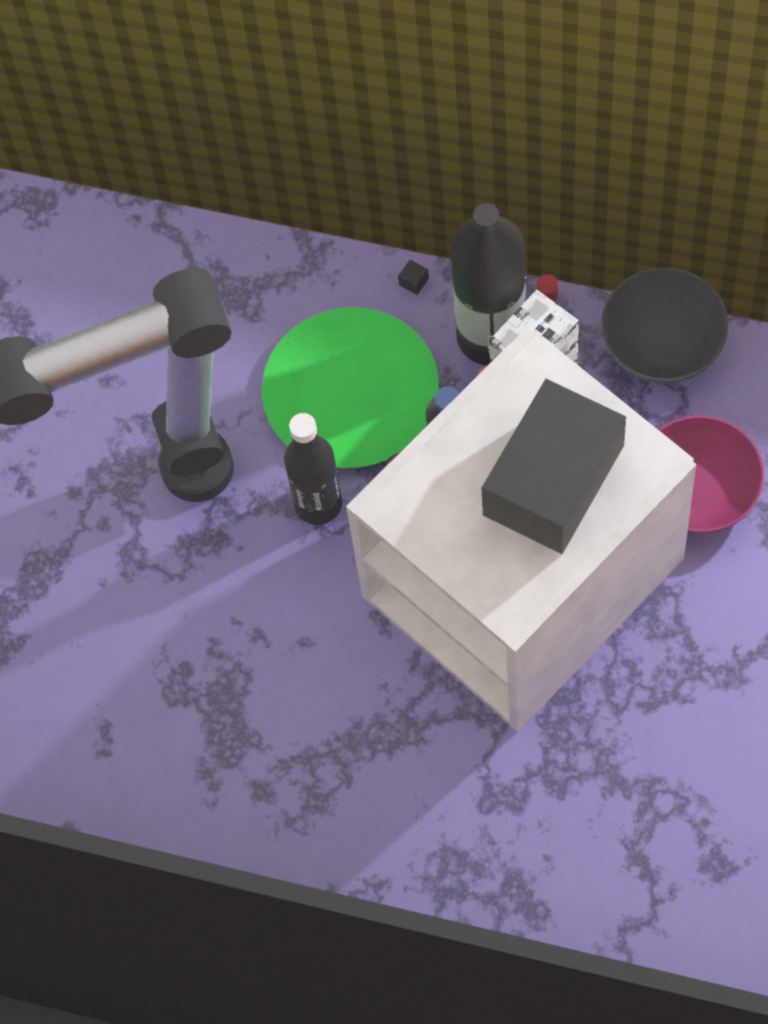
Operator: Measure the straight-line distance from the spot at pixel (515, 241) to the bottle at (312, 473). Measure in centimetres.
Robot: 36
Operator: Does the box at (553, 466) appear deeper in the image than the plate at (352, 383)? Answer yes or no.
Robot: No.
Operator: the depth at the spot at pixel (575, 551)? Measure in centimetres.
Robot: 293
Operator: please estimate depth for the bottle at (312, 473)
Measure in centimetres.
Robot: 314
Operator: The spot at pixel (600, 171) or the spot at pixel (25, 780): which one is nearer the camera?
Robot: spot at pixel (25, 780)
